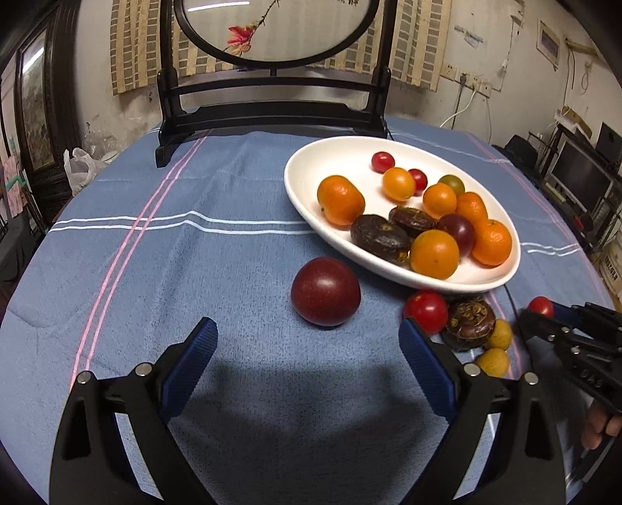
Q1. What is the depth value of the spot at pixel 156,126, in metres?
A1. 0.418

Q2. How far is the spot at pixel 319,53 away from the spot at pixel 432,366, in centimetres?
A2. 39.4

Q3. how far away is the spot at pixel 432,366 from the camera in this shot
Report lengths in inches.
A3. 2.9

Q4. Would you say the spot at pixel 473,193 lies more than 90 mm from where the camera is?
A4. Yes.

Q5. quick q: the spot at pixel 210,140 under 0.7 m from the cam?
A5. Yes.

